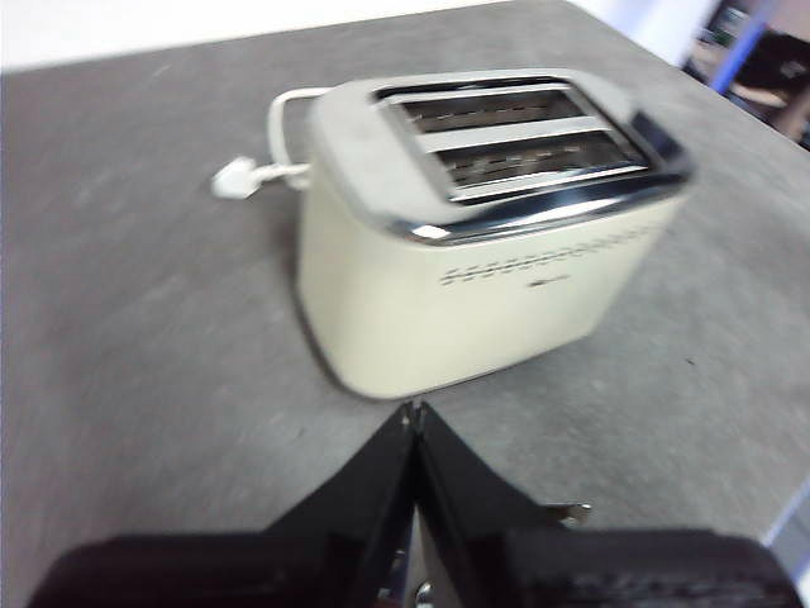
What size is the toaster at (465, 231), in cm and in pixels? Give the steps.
Physical size ≈ 25.9 cm
Endpoints: (299, 243), (671, 218)
Apparent size = √((671 − 299)² + (243 − 218)²) = 373 px
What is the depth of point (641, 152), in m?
0.38
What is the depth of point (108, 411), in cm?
39.4
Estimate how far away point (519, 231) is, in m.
0.32
